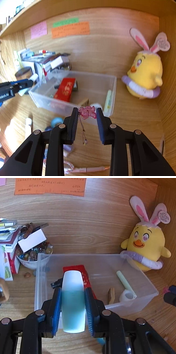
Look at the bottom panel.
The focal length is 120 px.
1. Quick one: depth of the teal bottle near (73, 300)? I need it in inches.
4.2 inches
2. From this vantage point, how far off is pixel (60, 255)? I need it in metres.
0.268 metres
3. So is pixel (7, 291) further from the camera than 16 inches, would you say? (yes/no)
no
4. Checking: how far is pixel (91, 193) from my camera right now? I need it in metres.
0.304 metres
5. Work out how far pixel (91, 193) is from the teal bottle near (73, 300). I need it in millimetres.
326 millimetres
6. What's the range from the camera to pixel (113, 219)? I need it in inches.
15.3 inches
